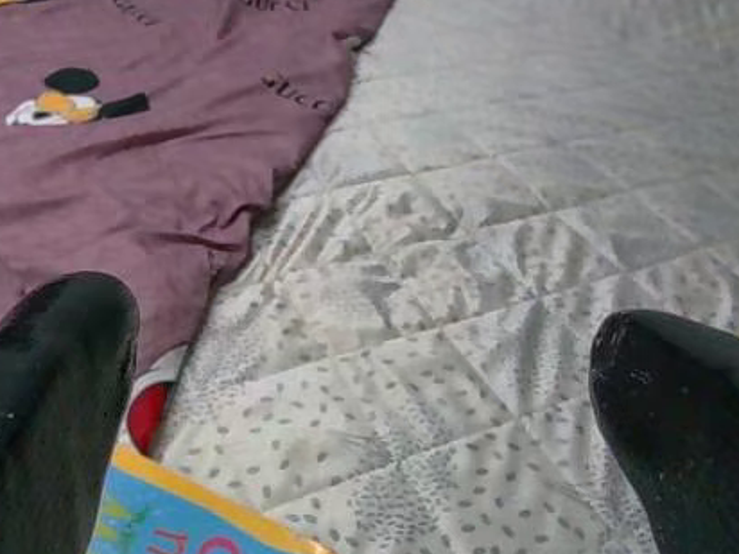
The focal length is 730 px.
distance camera to the surface at [402, 474]: 473 millimeters
distant one of the surface at [85, 230], the surface at [92, 63]: the surface at [92, 63]
viewer distance to the surface at [226, 479]: 454 millimeters
closest to lens, the surface at [397, 402] or the surface at [88, 121]: the surface at [397, 402]
the surface at [17, 321] depth estimate: 80 millimeters
3D dist the surface at [402, 474] to the surface at [226, 479]: 114 millimeters
